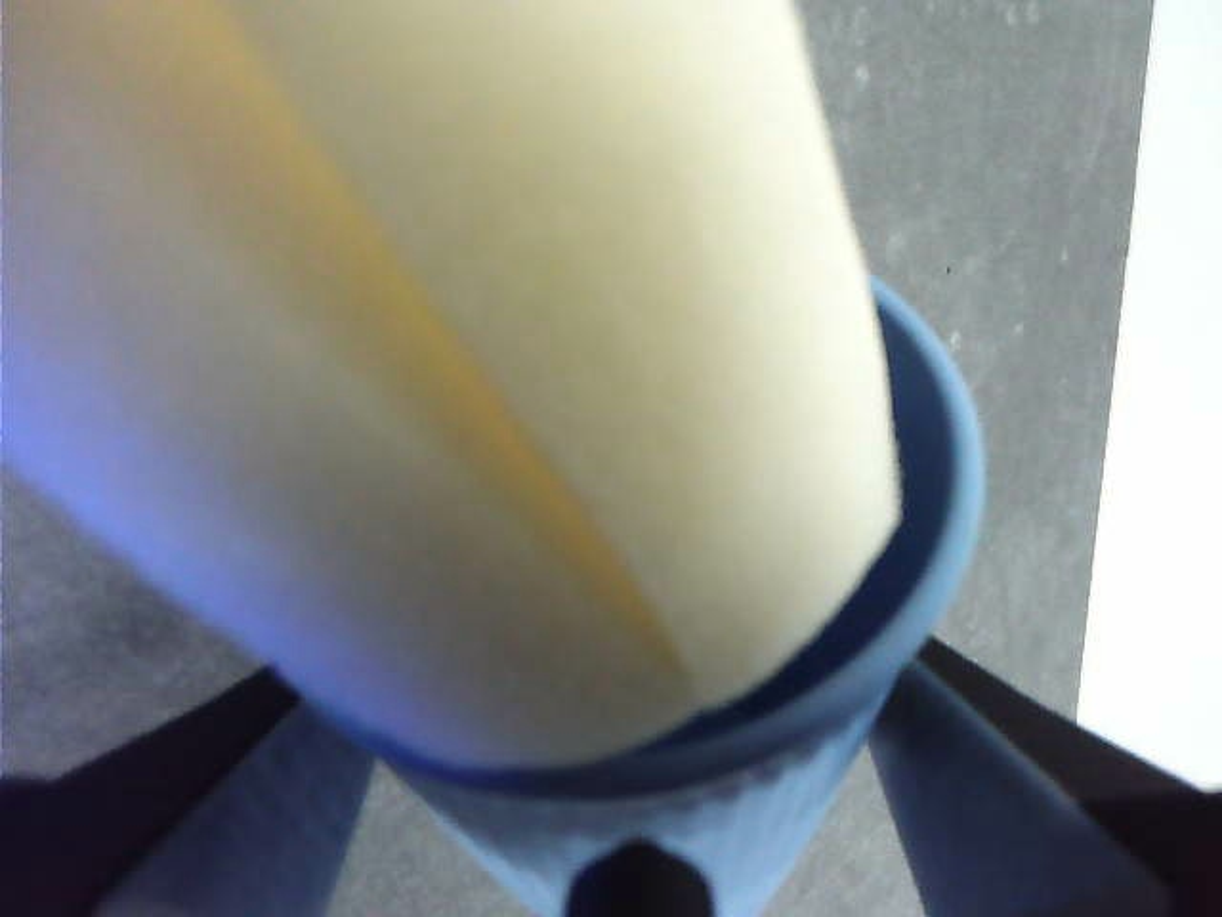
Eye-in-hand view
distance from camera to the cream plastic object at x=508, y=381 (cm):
7.4
